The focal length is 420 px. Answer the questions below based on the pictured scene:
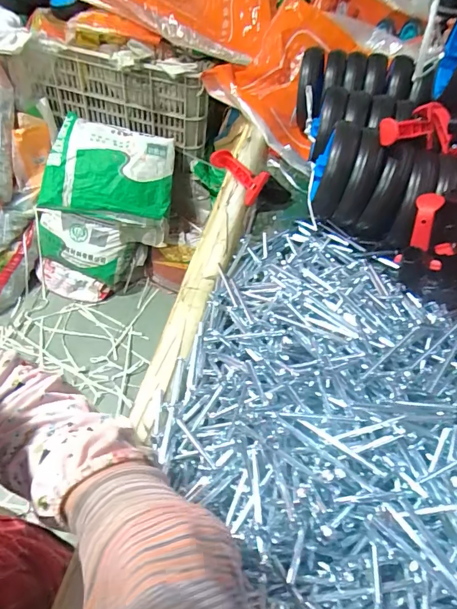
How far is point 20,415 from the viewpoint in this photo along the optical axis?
0.305 meters

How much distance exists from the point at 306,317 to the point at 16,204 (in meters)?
1.160

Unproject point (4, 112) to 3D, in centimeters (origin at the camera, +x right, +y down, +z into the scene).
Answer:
(-67.0, -57.6, 126.6)

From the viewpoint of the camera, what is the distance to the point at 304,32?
2.628 feet

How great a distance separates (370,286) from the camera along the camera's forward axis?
0.501 m

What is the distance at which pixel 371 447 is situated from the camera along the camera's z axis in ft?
1.147

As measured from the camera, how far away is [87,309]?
4.495 ft

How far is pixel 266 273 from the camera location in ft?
1.806

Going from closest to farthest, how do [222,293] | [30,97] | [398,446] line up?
[398,446] → [222,293] → [30,97]

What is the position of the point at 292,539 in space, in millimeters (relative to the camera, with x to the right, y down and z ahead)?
(48, 177, 319)

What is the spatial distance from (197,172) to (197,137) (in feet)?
0.333

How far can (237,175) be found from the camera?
2.192 feet

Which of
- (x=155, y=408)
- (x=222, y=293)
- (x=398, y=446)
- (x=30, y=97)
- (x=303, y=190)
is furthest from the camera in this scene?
(x=30, y=97)

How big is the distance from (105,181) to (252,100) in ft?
1.770

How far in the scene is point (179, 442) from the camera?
408mm

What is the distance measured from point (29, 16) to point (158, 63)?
0.465m

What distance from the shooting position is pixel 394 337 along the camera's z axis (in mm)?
430

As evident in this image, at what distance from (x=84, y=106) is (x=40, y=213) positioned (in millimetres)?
349

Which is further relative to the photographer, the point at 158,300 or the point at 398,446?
the point at 158,300

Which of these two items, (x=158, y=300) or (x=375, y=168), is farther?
(x=158, y=300)

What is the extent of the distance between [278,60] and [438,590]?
883 millimetres

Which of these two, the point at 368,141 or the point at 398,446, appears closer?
the point at 398,446

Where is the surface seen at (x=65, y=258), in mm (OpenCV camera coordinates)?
(-507, -144, 1314)
